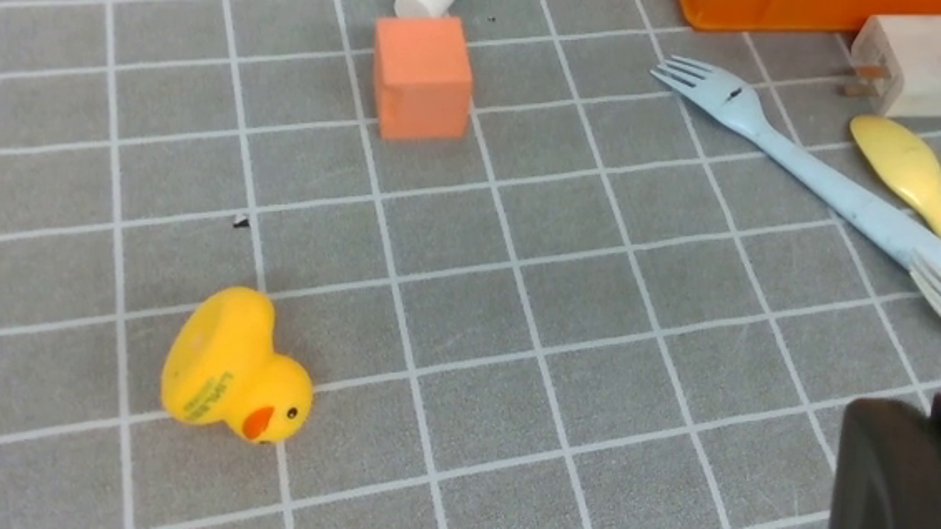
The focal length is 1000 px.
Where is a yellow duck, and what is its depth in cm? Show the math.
Position in the image: (223, 371)
Opposite edges: (174, 343), (309, 382)
Size in pixels = √((309 - 174)² + (382 - 343)²) = 141 px
Real size ≈ 4.7 cm
Distance = focal length × real size / size in pixels = 1000 × 4.7 / 141 = 33.3 cm
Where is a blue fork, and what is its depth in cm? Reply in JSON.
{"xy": [715, 88], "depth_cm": 46.6}
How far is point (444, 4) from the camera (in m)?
0.467
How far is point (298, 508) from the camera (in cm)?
33.9
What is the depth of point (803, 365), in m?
0.401
